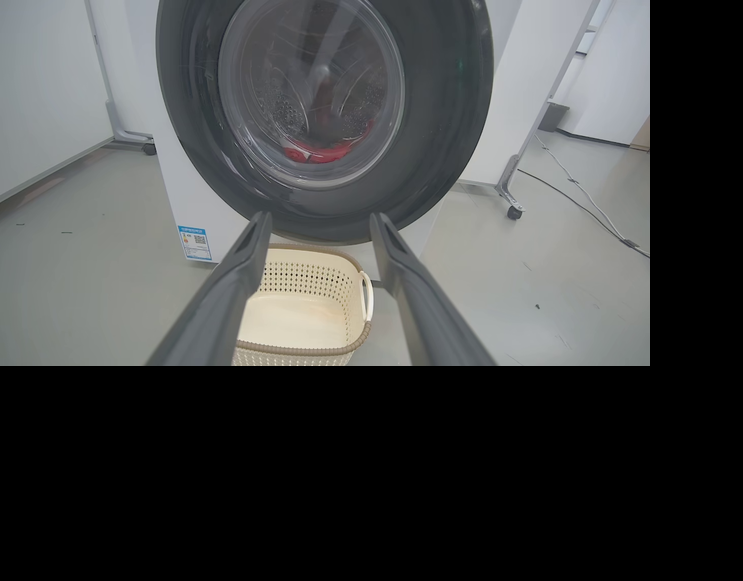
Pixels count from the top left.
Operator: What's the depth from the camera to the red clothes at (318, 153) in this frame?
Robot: around 51.2 cm
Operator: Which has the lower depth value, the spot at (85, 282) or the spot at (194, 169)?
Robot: the spot at (194, 169)
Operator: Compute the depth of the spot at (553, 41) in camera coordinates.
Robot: around 81.6 cm
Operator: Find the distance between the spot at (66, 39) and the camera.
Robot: around 80.0 cm
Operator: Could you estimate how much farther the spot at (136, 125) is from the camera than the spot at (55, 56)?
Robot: around 33.7 cm
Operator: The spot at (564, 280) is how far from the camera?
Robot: around 77.7 cm
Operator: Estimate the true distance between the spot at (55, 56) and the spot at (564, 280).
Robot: around 185.1 cm
